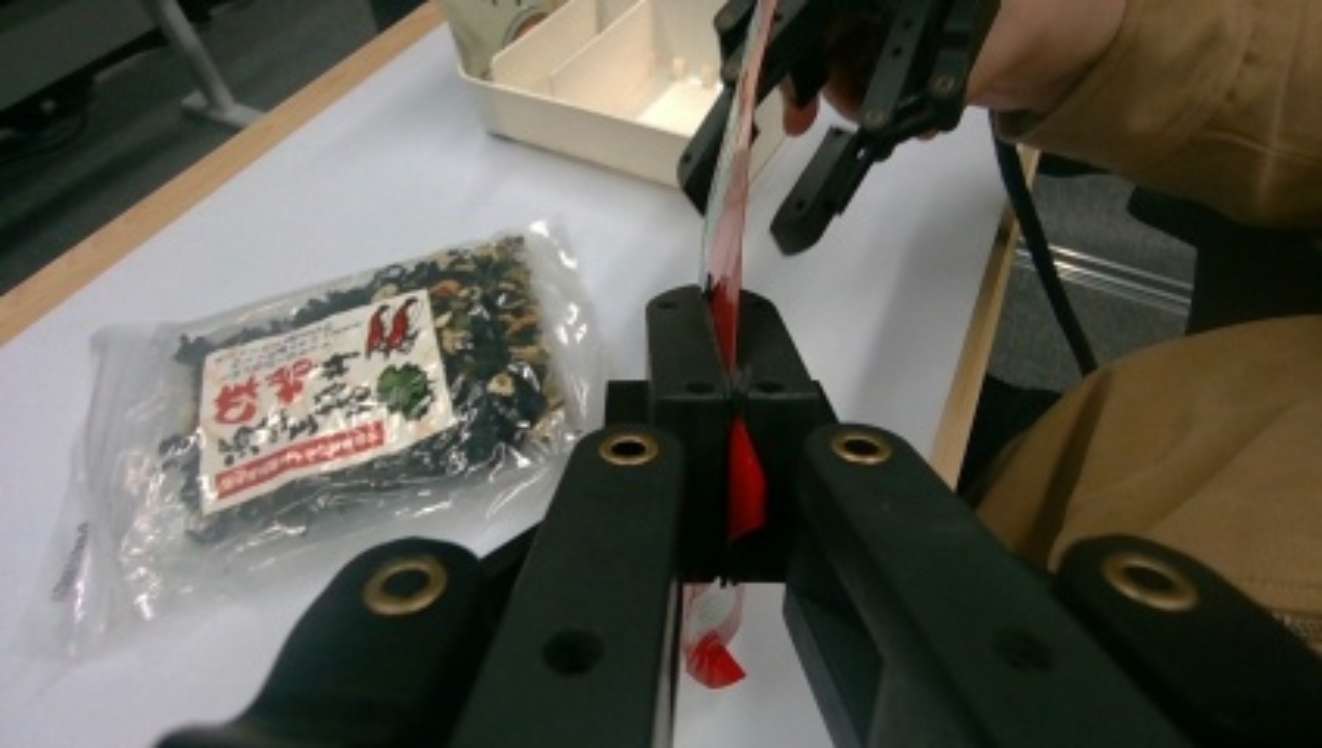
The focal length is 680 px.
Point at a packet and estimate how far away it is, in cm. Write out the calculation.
Position in the image: (372, 400)
Edges: (66, 498), (596, 343)
Size in pixels = √((596 - 66)² + (498 - 343)²) = 552 px
Physical size ≈ 27.2 cm
Depth = focal length × physical size / size in pixels = 680 × 27.2 / 552 = 33.5 cm
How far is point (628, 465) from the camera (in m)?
0.076
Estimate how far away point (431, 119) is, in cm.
52.3
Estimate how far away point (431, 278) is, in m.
0.384
